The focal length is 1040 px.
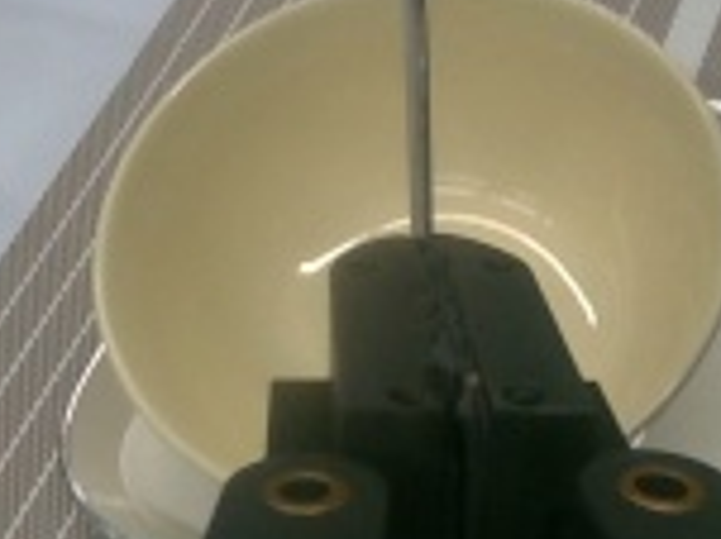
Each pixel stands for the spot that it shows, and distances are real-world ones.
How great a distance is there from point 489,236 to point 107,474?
10.7 cm

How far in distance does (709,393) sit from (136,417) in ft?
0.448

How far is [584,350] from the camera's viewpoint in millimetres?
237

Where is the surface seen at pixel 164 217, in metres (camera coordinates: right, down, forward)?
(-0.042, -0.011, 0.219)

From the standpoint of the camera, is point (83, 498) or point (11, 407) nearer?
point (83, 498)

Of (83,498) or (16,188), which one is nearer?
(83,498)

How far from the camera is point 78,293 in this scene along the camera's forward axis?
283 millimetres

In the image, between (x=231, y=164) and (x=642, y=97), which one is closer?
(x=642, y=97)

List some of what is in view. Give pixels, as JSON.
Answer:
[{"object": "thin metal utensil", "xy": [413, 21]}]

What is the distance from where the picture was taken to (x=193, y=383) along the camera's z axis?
0.208 metres

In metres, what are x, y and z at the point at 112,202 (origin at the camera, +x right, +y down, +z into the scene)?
(-0.050, -0.014, 0.208)

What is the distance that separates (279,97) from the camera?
9.20 inches

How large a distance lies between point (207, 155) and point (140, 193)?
0.020m

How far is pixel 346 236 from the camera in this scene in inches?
9.98

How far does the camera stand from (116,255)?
0.205 meters

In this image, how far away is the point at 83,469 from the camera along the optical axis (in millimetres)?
239

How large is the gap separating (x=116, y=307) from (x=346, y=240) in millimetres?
72

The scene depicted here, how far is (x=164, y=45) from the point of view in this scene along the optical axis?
32.4 centimetres
